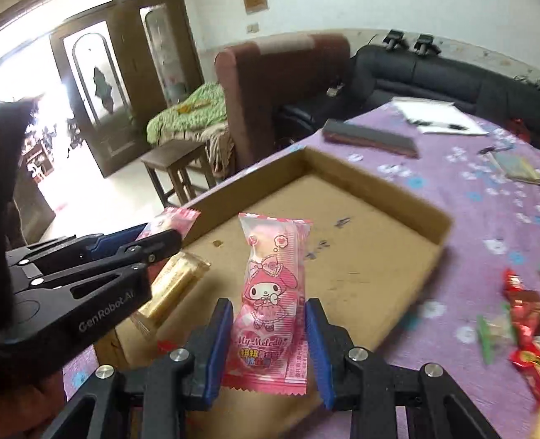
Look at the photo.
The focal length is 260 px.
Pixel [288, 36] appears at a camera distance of 120.2 cm.
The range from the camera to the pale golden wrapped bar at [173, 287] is 20.8 cm.
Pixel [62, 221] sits 197.3 cm from the camera.
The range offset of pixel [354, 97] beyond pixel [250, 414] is 125.4 cm.
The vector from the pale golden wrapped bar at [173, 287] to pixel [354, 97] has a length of 155.6 cm.
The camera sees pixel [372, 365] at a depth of 6.5 cm.
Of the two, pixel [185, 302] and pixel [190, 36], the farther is pixel [190, 36].
